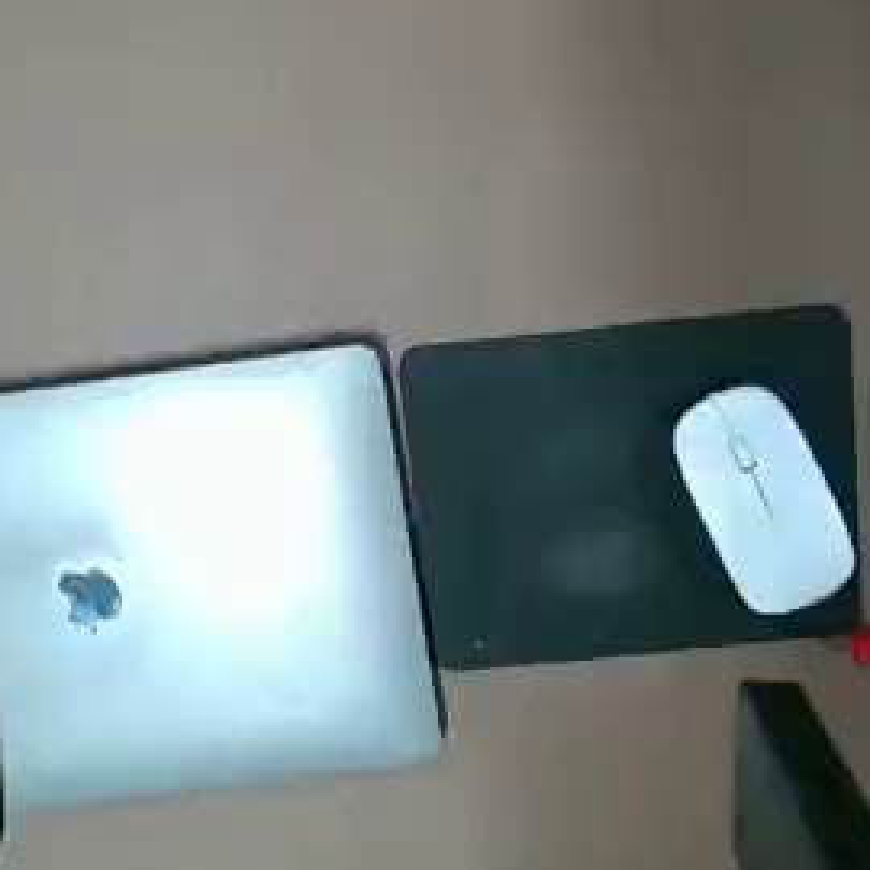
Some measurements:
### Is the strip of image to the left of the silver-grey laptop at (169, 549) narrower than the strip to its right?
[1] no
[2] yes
2

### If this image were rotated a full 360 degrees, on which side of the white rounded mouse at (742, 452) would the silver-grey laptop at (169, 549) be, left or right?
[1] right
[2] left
2

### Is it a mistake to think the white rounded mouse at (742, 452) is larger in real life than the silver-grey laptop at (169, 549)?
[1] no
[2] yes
2

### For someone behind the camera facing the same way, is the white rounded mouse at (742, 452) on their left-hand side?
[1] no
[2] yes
1

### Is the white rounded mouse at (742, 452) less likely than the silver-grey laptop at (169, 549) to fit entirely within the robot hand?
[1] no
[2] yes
1

